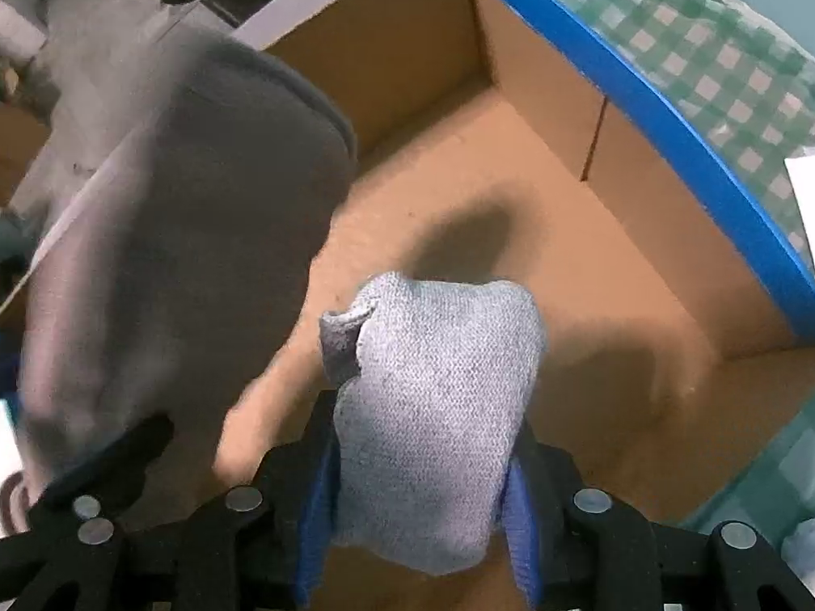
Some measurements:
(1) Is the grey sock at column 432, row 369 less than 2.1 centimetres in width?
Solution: no
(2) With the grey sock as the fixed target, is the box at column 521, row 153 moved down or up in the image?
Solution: down
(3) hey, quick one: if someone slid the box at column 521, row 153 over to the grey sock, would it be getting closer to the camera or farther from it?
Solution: closer
